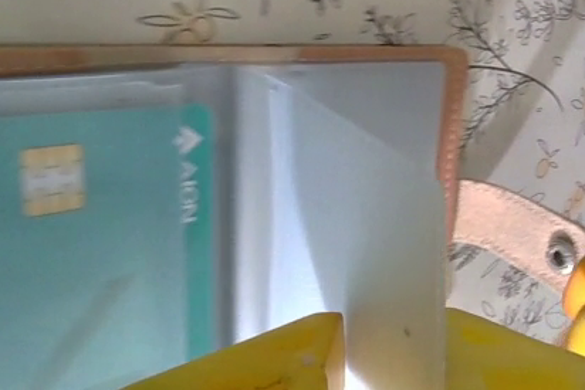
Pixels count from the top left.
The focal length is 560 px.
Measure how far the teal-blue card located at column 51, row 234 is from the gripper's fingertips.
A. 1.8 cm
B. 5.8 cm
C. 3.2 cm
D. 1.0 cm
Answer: B. 5.8 cm
